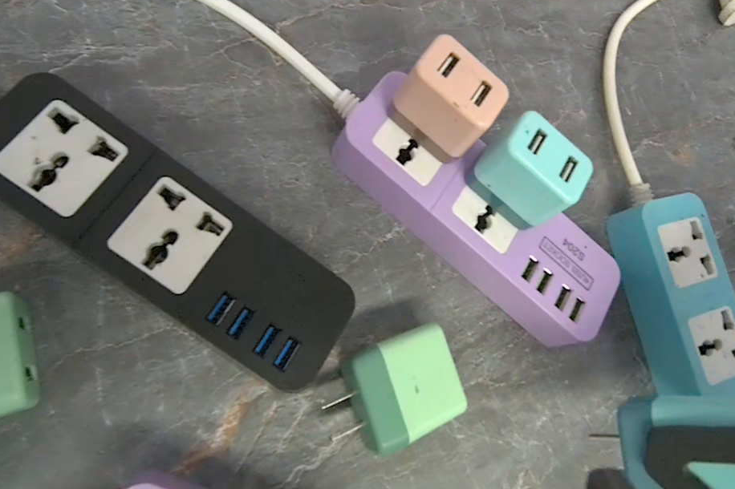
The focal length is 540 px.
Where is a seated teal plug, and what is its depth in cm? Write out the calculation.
Location: (533, 171)
Edges: (491, 138), (570, 206)
Apparent size = √((570 − 491)² + (206 − 138)²) = 104 px
Physical size ≈ 4.4 cm
Distance from the camera = focal length × physical size ÷ apparent size = 540 × 4.4 ÷ 104 = 22.8 cm
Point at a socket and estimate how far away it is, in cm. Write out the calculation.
Location: (544, 272)
Edges: (357, 109), (600, 323)
Apparent size = √((600 − 357)² + (323 − 109)²) = 324 px
Physical size ≈ 15.7 cm
Distance from the camera = focal length × physical size ÷ apparent size = 540 × 15.7 ÷ 324 = 26.2 cm
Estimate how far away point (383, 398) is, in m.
0.232
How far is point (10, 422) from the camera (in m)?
0.208
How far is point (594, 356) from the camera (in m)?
0.303
